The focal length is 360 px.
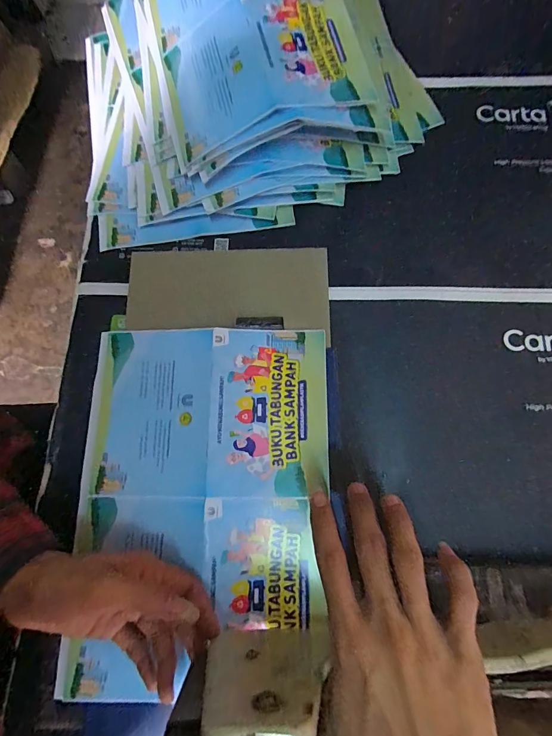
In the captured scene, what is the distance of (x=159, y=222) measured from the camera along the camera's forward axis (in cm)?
40.3

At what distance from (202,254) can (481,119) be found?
38.3cm

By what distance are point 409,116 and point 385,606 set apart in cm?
50.8

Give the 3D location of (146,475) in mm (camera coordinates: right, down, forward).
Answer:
(-115, 96, 320)

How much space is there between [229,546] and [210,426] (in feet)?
0.33

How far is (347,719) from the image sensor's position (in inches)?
7.54

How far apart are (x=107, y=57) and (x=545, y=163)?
0.57 metres

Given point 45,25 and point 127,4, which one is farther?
point 45,25

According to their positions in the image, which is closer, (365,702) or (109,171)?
(365,702)

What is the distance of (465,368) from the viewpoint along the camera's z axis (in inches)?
14.48

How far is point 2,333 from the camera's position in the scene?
1.25 metres

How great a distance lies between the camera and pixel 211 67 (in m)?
0.38

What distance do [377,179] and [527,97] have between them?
0.23 metres

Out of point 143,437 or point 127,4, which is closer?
point 143,437

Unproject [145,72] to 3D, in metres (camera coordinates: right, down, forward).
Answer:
(-0.156, -0.353, 0.431)

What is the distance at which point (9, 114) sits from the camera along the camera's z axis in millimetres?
1246

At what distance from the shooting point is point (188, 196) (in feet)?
1.28

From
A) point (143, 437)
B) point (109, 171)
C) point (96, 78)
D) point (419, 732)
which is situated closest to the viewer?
point (419, 732)

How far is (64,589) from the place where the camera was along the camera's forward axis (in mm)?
234

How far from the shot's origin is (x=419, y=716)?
0.18 metres

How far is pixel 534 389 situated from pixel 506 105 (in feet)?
1.17

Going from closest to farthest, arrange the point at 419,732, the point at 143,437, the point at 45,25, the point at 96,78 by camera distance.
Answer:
1. the point at 419,732
2. the point at 143,437
3. the point at 96,78
4. the point at 45,25

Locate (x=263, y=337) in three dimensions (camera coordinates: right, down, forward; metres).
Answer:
(-0.012, -0.029, 0.345)
